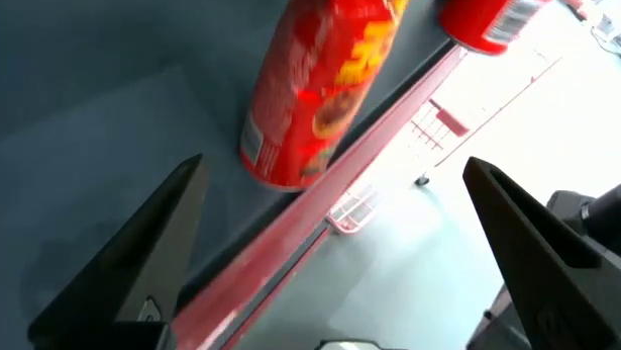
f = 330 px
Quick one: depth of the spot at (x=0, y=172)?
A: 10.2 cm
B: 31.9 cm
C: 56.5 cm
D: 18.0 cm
D: 18.0 cm

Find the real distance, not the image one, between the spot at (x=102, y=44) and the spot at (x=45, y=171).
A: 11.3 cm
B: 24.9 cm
A: 11.3 cm

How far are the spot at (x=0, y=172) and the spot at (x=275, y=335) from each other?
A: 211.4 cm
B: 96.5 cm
B: 96.5 cm

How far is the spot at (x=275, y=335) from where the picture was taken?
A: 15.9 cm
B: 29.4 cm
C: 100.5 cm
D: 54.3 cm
C: 100.5 cm

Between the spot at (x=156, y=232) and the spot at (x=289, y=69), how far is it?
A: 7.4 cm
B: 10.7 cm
B: 10.7 cm

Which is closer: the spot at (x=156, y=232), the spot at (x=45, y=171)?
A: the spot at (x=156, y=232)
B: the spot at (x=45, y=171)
A: the spot at (x=156, y=232)

